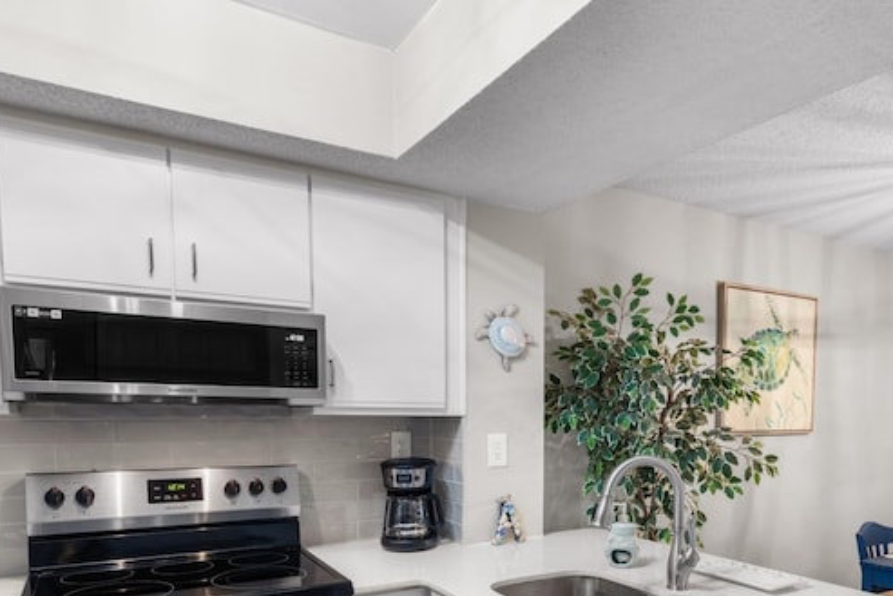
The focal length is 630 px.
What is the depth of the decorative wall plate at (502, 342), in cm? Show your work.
Endpoints: (487, 311), (526, 355)
Real size ≈ 22.1 cm
Size in pixels = √((526 − 487)² + (355 − 311)²) = 59 px
Depth = focal length × real size ÷ size in pixels = 630 × 22.1 ÷ 59 = 236.0 cm
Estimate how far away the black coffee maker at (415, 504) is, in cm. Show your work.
Endpoints: (411, 457), (412, 551)
Real size ≈ 34.3 cm
Size in pixels = √((412 − 411)² + (551 − 457)²) = 94 px
Depth = focal length × real size ÷ size in pixels = 630 × 34.3 ÷ 94 = 229.9 cm
